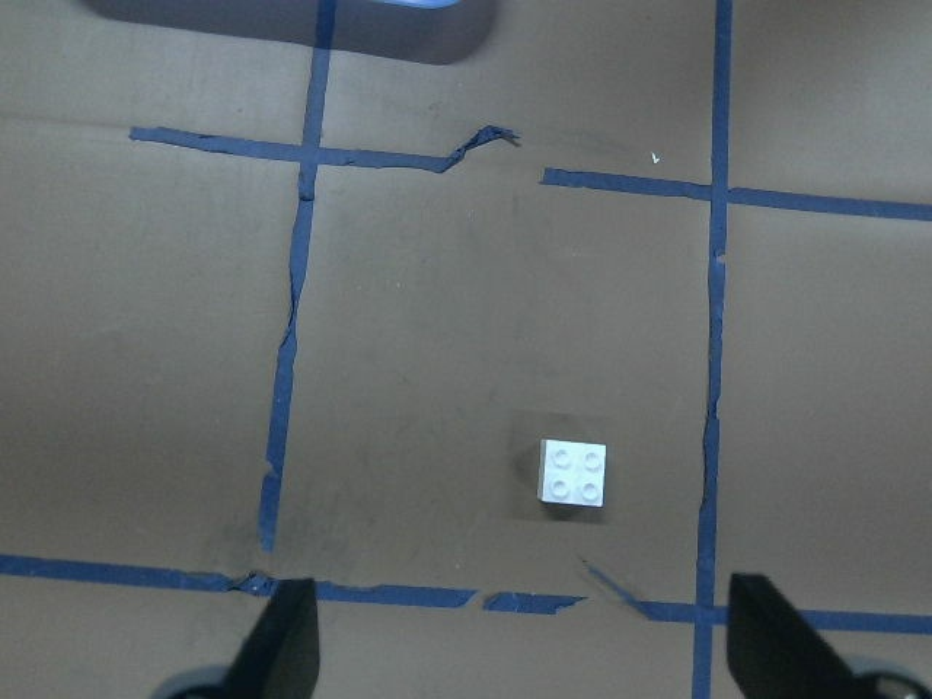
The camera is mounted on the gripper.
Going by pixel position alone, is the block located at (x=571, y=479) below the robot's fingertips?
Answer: No.
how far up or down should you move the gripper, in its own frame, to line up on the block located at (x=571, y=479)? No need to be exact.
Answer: Down 3 centimeters.
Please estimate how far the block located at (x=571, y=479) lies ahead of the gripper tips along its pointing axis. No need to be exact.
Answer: 19 centimeters.
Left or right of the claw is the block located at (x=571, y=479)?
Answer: Right.
